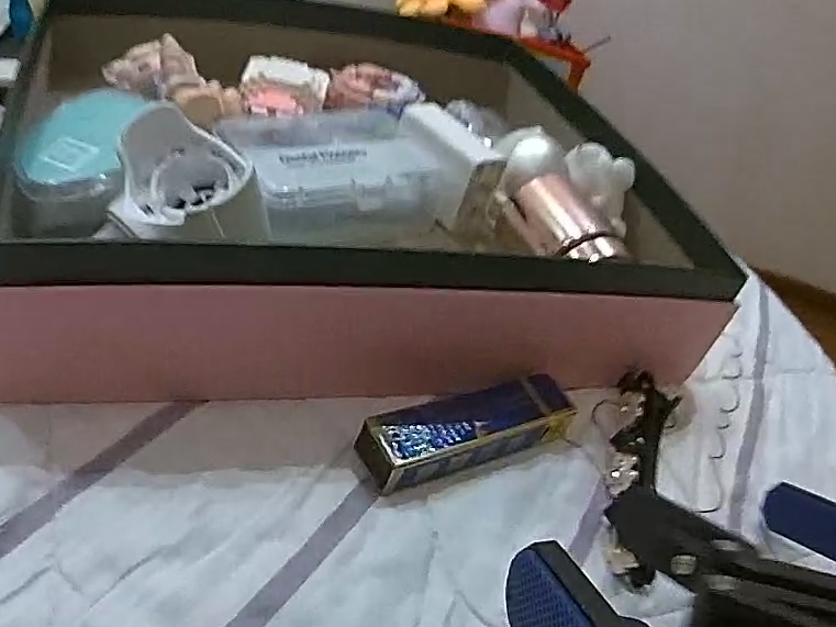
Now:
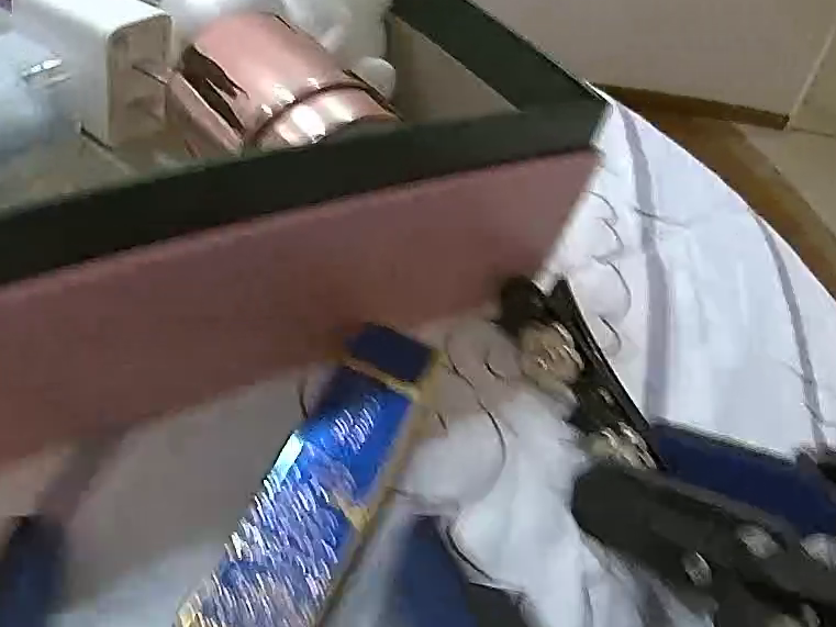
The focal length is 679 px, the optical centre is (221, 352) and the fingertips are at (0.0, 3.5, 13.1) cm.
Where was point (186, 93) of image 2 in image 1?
[510, 212]
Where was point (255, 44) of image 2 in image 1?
[560, 195]
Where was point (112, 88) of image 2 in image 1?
[466, 195]
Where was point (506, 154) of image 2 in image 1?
[689, 292]
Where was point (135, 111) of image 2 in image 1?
[473, 212]
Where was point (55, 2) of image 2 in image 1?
[439, 131]
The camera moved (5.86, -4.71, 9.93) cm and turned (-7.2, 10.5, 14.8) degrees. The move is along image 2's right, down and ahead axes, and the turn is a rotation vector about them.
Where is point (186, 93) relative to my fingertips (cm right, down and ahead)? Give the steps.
Match in image 1: (510, 212)
Lens distortion: too large to triangulate
Estimated depth ≈ 16.1 cm
Right of the camera ≈ -0.9 cm
Down from the camera ≈ -6.5 cm
From the fingertips = (right, down, depth) − fingertips = (-0.9, -6.5, 16.1) − (0.0, 3.5, 13.1) = (-0.9, -10.0, 3.0) cm
If I closed now, would that point be between the fingertips? no
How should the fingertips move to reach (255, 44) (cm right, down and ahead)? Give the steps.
Match in image 1: (560, 195)
Lens distortion: too large to triangulate
Estimated depth ≈ 15.3 cm
Right of the camera ≈ 0.8 cm
Down from the camera ≈ -7.5 cm
From the fingertips = (right, down, depth) − fingertips = (0.8, -7.5, 15.3) − (0.0, 3.5, 13.1) = (0.8, -11.0, 2.2) cm
If I closed now, would that point be between the fingertips? no
